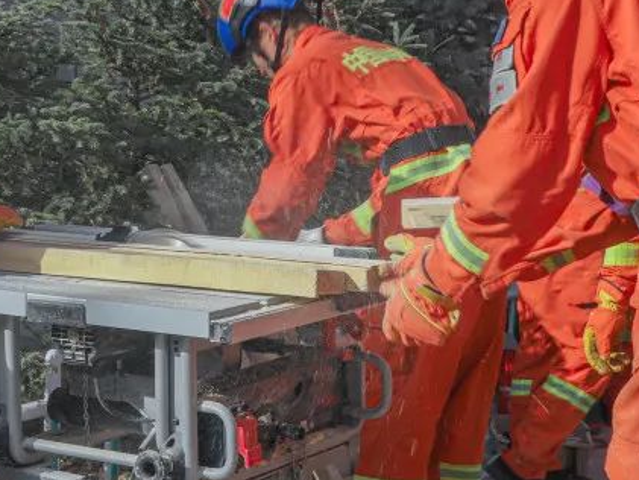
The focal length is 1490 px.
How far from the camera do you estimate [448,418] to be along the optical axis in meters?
4.92

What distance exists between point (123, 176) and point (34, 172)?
0.43 m

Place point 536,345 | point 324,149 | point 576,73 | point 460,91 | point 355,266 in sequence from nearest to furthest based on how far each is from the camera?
point 576,73 < point 355,266 < point 324,149 < point 536,345 < point 460,91

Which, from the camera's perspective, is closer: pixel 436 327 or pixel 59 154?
pixel 436 327

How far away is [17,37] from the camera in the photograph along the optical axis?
5.55m

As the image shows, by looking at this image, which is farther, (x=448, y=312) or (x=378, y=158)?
(x=378, y=158)

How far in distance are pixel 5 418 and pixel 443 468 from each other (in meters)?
1.75

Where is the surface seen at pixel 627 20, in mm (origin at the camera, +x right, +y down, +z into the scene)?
(595, -426, 2923)

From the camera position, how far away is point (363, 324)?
157 inches

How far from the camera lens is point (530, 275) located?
12.0 ft

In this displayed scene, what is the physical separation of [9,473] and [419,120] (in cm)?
195

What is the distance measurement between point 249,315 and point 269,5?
213cm

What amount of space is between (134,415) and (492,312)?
5.02 feet

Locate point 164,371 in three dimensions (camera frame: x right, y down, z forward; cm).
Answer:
(-34, 29, 329)

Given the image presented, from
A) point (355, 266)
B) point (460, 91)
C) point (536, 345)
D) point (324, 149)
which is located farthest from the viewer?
point (460, 91)

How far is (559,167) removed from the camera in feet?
9.85

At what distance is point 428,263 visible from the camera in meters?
3.24

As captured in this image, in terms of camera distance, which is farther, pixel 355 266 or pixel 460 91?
pixel 460 91

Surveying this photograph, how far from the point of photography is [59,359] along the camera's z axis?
12.3 ft

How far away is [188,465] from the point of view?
3.32 metres

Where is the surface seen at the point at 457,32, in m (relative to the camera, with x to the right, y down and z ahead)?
(0.75, -1.13, 8.18)

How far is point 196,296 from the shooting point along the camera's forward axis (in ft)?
11.1

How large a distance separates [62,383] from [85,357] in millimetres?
291
